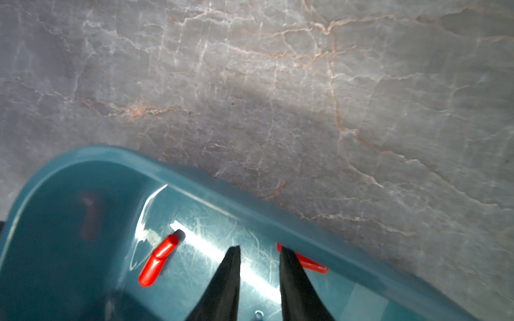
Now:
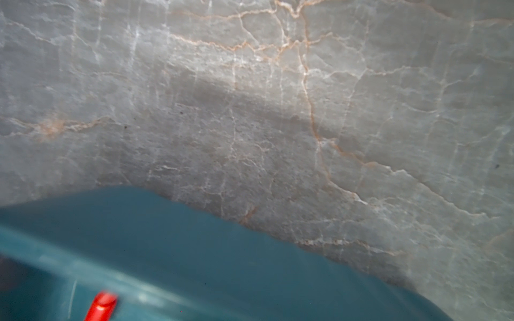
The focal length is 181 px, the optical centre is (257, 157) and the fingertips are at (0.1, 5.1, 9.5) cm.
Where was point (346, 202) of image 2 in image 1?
[364, 184]
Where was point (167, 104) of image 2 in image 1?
[222, 97]
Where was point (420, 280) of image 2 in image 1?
[432, 262]
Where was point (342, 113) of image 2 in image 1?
[362, 109]
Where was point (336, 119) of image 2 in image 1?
[357, 114]
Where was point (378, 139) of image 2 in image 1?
[394, 132]
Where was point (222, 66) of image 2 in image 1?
[267, 69]
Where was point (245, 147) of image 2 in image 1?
[280, 132]
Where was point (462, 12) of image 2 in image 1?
[469, 30]
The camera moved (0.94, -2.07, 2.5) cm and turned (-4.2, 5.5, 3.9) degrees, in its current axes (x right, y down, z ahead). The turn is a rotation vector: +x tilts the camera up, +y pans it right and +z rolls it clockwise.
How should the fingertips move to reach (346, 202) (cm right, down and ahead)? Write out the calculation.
Same point in image 1: (364, 184)
Lens distortion: small
Without the rotation = (364, 184) rotated by (4.2, -5.5, -3.9) degrees = (342, 163)
Parallax in y = 163 - 202 = -39 px
Pixels from centre = 163 - 157 = 6 px
Depth = (focal length * move down - pixels from centre * move ahead) / parallax = (181 * (-2.07) - 6 * 2.5) / (-39) = (-374.67 - 15) / (-39) = -389.67 / (-39) = 10.0 cm
Right of the camera = (x - centre x) * depth / focal length = (346 - 257) * 10.0 / 181 = 4.9 cm
Down from the camera = (y - centre y) * depth / focal length = (202 - 157) * 10.0 / 181 = 2.5 cm
From the fingertips = (right, down, depth) - fingertips = (4.9, 2.5, 10.0) - (0.1, 5.1, 9.5) = (4.8, -2.6, 0.5) cm
Is that point where the fingertips would close? no
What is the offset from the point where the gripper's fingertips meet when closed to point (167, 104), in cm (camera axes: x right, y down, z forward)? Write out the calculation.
Same point in image 1: (222, 97)
Lens distortion: small
Without the rotation = (222, 97) rotated by (4.2, -5.5, -3.9) degrees = (198, 83)
Parallax in x = 198 - 167 = 31 px
Pixels from centre = 198 - 257 = -59 px
Depth = (focal length * move right - pixels from centre * move ahead) / parallax = (181 * 0.94 - (-59) * 2.5) / 31 = (170.14 - (-147.5)) / 31 = 317.64 / 31 = 10.2 cm
Right of the camera ≈ -5.1 cm
Down from the camera ≈ -2.8 cm
From the fingertips = (right, down, depth) - fingertips = (-5.1, -2.8, 10.2) - (0.1, 5.1, 9.5) = (-5.2, -7.9, 0.7) cm
Is that point where the fingertips would close? no
